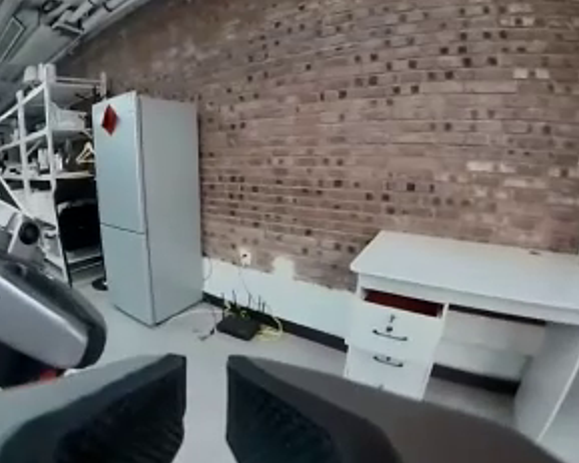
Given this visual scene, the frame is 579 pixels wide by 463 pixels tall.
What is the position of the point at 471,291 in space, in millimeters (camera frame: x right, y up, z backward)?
(594, -196, -970)

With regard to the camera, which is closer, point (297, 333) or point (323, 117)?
point (323, 117)

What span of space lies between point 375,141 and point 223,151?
1009 mm

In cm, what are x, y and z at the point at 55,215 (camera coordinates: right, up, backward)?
(-201.0, 10.5, -210.6)

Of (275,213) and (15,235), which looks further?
(275,213)

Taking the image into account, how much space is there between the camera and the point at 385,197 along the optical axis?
1619mm

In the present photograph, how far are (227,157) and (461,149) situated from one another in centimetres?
139.5

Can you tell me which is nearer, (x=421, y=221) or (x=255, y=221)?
(x=421, y=221)

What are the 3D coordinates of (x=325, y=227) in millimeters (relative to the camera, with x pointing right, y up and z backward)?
(211, 22, -1815)

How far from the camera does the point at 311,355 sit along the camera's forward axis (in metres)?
1.812

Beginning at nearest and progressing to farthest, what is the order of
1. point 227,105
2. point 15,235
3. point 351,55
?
1. point 15,235
2. point 351,55
3. point 227,105

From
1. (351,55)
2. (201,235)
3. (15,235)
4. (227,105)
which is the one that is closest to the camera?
(15,235)

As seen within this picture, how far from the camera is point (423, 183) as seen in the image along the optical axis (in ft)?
4.984

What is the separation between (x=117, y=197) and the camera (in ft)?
5.634

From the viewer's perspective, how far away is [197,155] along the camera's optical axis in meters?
2.023

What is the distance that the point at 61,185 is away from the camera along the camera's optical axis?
211.2cm

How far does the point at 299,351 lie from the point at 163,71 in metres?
2.304

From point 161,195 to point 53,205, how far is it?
4.197 feet

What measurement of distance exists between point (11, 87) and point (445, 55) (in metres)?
6.395

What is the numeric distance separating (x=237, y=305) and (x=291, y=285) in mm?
478

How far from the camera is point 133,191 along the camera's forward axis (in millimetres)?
1634

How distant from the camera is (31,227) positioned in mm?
169

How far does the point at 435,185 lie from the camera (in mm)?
1493
